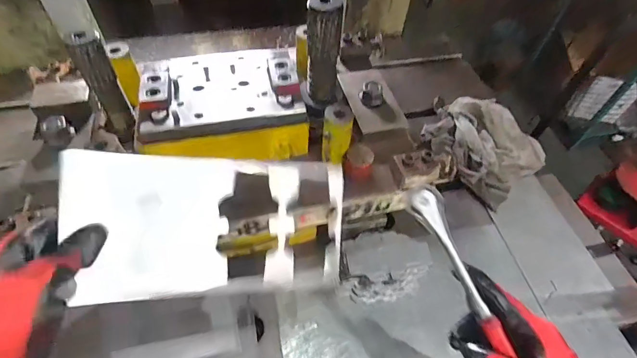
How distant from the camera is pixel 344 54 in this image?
0.724 m

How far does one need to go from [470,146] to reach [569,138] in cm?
221.8

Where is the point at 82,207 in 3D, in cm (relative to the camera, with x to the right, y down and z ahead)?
(-18.4, 2.2, 29.1)

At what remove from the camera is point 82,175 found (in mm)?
289

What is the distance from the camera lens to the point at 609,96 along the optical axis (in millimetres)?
2062

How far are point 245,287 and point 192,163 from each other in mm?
127

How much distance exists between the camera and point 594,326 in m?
0.565

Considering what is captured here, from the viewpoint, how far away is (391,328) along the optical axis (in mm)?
597

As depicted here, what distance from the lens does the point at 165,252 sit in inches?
12.90

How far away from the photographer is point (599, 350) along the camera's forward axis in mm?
555

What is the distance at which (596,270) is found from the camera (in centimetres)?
62.8

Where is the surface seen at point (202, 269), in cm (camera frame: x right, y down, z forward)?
(-10.5, 8.2, 33.8)

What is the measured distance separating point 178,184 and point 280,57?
13.16 inches

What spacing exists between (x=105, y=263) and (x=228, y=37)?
1.267 m

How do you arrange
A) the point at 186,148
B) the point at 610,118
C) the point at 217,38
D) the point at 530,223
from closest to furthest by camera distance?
the point at 186,148 < the point at 530,223 < the point at 217,38 < the point at 610,118

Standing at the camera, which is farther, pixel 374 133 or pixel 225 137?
pixel 374 133

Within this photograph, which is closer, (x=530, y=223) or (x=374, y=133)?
(x=374, y=133)

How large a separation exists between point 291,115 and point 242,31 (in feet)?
3.396

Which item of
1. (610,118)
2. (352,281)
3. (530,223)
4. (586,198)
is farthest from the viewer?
(610,118)

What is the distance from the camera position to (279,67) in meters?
0.569

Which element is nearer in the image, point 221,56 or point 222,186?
point 222,186

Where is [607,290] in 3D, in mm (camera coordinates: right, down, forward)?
(467, 180, 605)

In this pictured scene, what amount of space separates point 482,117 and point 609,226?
0.591 m
